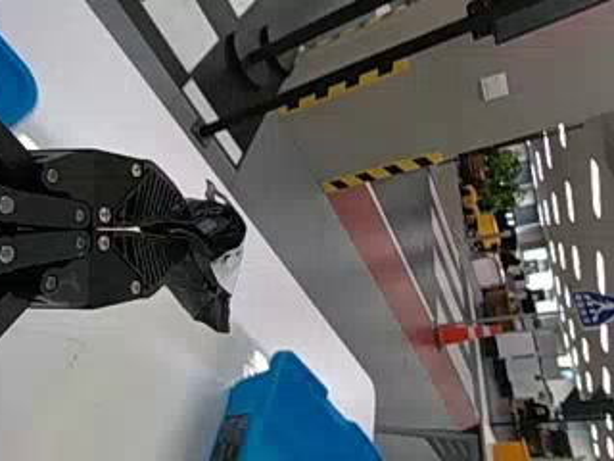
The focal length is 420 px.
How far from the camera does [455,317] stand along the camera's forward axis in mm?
6375

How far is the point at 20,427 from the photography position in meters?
0.276

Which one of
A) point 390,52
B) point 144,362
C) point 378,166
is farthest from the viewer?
point 378,166

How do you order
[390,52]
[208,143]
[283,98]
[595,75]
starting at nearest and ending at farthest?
1. [390,52]
2. [283,98]
3. [208,143]
4. [595,75]

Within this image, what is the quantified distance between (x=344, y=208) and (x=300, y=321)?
2.516m

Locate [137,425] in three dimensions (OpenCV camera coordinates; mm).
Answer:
(-144, 165, 353)

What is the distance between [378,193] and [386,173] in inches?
57.62

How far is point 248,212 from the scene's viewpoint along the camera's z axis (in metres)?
1.965

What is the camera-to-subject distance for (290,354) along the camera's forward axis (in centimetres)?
44.2

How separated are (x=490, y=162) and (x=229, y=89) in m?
8.805

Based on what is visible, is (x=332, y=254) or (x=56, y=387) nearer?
(x=56, y=387)

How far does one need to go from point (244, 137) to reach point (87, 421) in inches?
73.17

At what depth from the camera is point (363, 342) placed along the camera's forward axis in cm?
293.4

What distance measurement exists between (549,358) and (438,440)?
26.318 feet

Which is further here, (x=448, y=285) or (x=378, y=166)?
(x=448, y=285)

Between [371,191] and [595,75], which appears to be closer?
[595,75]

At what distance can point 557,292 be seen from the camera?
8.603 m

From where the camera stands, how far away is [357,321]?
2.905 metres

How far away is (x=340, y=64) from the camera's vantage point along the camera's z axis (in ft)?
7.708

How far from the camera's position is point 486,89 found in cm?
213.0

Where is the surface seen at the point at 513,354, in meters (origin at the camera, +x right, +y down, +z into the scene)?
(4.525, 2.717, 8.954)

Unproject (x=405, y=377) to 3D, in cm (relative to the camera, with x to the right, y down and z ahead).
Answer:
(87.4, 129.7, 364.0)

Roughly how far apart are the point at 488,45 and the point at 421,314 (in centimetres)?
317.0
